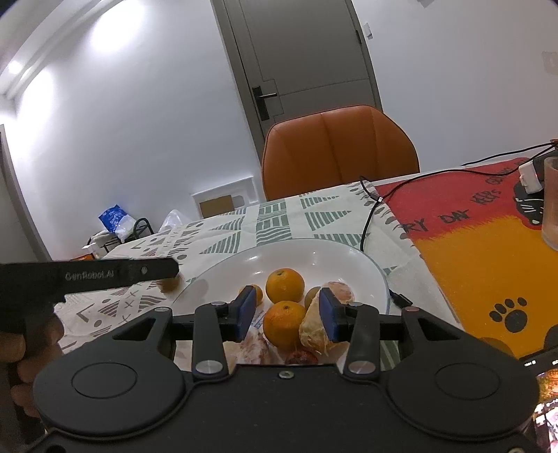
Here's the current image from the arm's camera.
(1) the depth at the surface at (211, 100)?
a) 58.9 inches
b) 115.1 inches
c) 225.1 inches
Solution: a) 58.9 inches
(2) The bench at (223, 237): less than 10 inches from camera?
a) Yes
b) No
Solution: b) No
(3) i need the depth for the peeled segment at (314, 331)
a) 7.1 inches
b) 18.1 inches
c) 11.3 inches
Solution: a) 7.1 inches
(4) What's the z-distance of the surface at (235, 22) from the camera?
a) 27.5 inches
b) 15.3 inches
c) 49.6 inches
Solution: c) 49.6 inches
(5) Report the depth value at the surface at (437, 76).
a) 18.7 inches
b) 30.6 inches
Solution: b) 30.6 inches
(6) What's the range from the camera to the surface at (407, 71)?
a) 19.0 inches
b) 9.3 inches
c) 80.4 inches
d) 39.1 inches
Solution: d) 39.1 inches
(7) Can you tell if the surface at (345, 48) is closer to the camera than the surface at (363, 337)?
a) Yes
b) No
Solution: b) No
